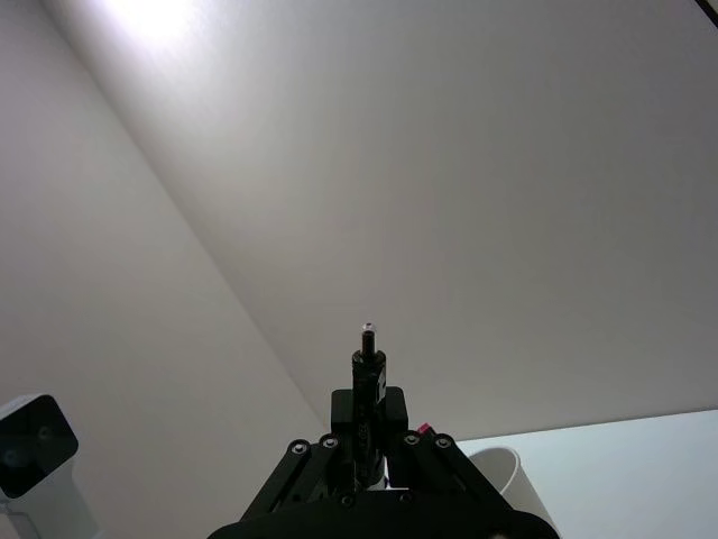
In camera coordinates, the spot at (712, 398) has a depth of 40.0cm.
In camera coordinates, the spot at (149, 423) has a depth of 80.4cm.
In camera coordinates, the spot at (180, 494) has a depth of 79.8cm.
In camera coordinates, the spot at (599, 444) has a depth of 46.2cm.
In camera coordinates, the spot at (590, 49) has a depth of 34.8cm.
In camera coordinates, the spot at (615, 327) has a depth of 43.6cm.
